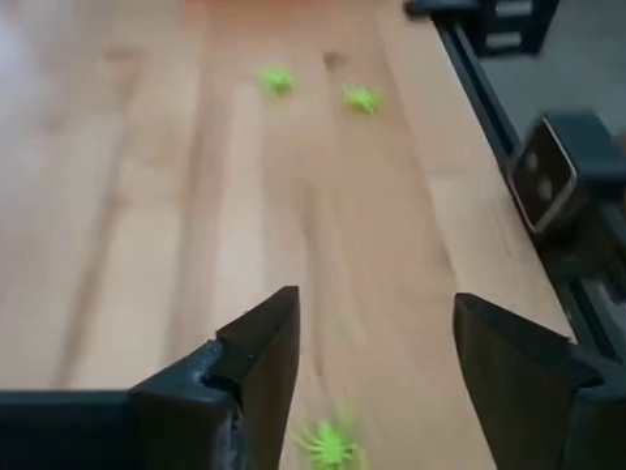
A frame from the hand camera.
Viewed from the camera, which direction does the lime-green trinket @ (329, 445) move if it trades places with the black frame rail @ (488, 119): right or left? Right.
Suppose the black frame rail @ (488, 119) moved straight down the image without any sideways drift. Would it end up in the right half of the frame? Yes.
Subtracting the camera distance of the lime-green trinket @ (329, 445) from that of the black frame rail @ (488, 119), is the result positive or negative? Positive.
